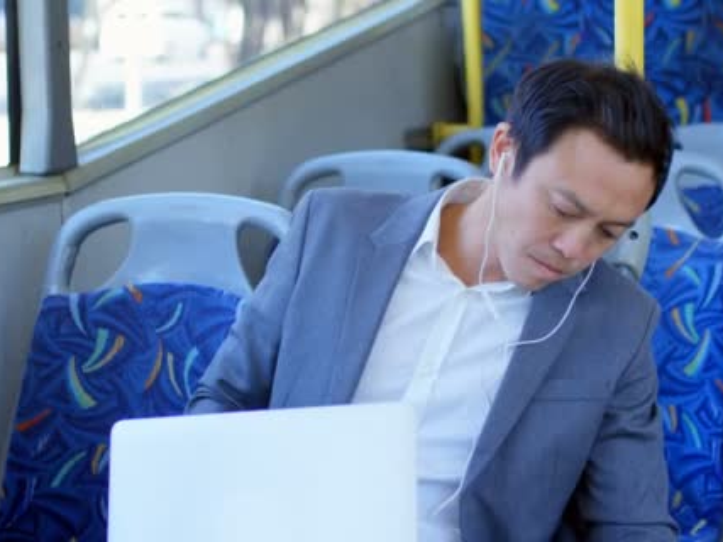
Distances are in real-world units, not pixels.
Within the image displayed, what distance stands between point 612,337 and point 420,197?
29cm

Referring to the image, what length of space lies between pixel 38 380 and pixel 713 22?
2.07 m

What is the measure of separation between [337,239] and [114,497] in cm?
68

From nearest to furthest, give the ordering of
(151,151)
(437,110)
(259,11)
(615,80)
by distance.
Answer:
1. (615,80)
2. (151,151)
3. (259,11)
4. (437,110)

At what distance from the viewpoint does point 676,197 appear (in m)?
2.52

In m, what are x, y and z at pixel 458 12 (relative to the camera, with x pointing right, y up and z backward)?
(0.27, 0.73, -3.97)

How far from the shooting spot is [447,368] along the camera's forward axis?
1626mm

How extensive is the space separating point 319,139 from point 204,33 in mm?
408

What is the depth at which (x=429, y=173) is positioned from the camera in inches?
106

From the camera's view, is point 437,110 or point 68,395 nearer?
point 68,395

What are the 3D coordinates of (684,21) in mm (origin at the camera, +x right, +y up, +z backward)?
(798, 616, -3471)

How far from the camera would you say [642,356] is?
1602 mm

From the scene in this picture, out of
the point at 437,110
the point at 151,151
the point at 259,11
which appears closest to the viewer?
the point at 151,151

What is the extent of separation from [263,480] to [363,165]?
5.84 feet

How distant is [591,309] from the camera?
1.60 m

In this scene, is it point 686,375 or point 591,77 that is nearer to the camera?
point 591,77

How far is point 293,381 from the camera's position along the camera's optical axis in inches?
63.3

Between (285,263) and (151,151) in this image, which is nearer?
(285,263)

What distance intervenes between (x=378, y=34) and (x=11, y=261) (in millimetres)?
1532

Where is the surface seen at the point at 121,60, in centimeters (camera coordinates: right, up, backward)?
(-46, 41, -276)

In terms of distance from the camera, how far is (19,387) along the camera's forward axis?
233 centimetres

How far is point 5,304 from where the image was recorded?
7.45 ft

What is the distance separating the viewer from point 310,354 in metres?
1.61
